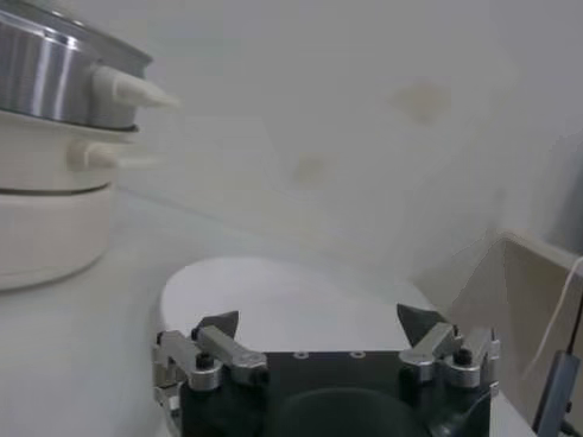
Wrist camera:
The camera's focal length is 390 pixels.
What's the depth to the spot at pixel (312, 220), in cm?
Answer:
Somewhere near 75 cm.
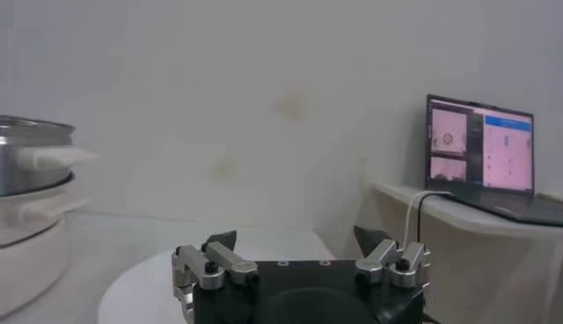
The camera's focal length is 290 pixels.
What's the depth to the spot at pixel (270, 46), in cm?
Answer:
Somewhere near 74 cm.
